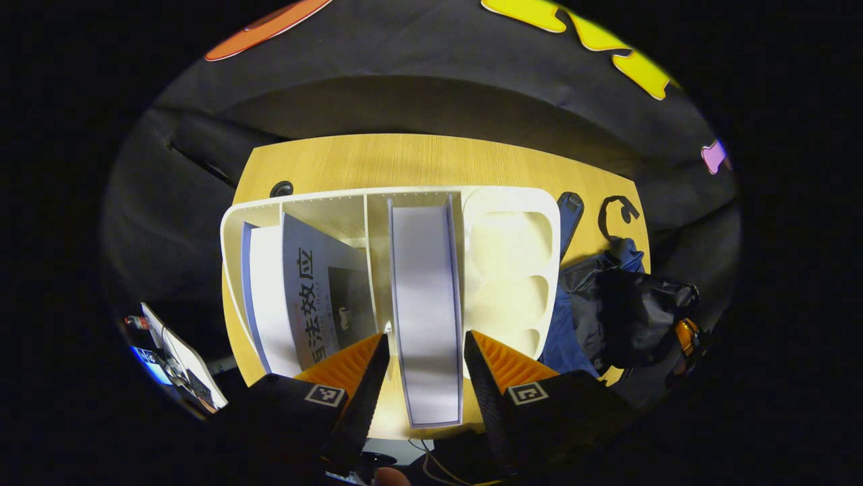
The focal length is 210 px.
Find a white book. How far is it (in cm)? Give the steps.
Position in the image: (427, 308)
Edges: (394, 314), (460, 311)
Size in the image = √((460 − 394)² + (314 − 311)²) = 66 px
Real size ≈ 3.9 cm
Depth = focal length × real size / size in the image = 210 × 3.9 / 66 = 12.4 cm
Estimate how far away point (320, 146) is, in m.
0.352
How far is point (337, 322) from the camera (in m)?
0.151
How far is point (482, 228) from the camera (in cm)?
16.7
